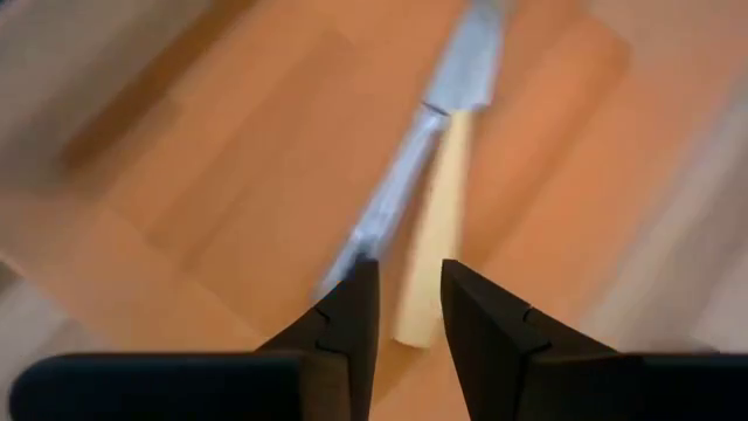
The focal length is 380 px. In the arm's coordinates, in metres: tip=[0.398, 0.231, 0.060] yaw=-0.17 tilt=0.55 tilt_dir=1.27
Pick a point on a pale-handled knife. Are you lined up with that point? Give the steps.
Pale-handled knife: at (435, 234)
Where the gripper would land: (389, 283)
Error right in the image ≈ 0.020 m
Error up in the image ≈ 0.022 m
Image right, in the arm's axes = (cos(yaw), sin(yaw)) = (cos(-0.17), sin(-0.17)) = (0.986, -0.169)
Image up, in the arm's axes = (-sin(yaw), cos(yaw)) = (0.169, 0.986)
Move = error right × image right + error up × image up = 0.020 × (0.986, -0.169) + 0.022 × (0.169, 0.986) = (0.023, 0.018) m
Target = tip + move = (0.398, 0.231) + (0.023, 0.018) = (0.421, 0.249) m
Distance to move = √(0.023² + 0.018²) = 0.029 m
Lined up (within 0.02 m)? 0.029 ≥ 0.02, so no
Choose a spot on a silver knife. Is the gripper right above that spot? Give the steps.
Silver knife: at (392, 200)
Where the gripper would land: (389, 283)
Error right in the image ≈ 0.000 m
Error up in the image ≈ 0.036 m
Image right, in the arm's axes = (cos(yaw), sin(yaw)) = (cos(-0.17), sin(-0.17)) = (0.986, -0.169)
Image up, in the arm's axes = (-sin(yaw), cos(yaw)) = (0.169, 0.986)
Move = error right × image right + error up × image up = 0.000 × (0.986, -0.169) + 0.036 × (0.169, 0.986) = (0.006, 0.035) m
Target = tip + move = (0.398, 0.231) + (0.006, 0.035) = (0.404, 0.266) m
Distance to move = √(0.006² + 0.035²) = 0.036 m
Lined up (within 0.02 m)? 0.036 ≥ 0.02, so no
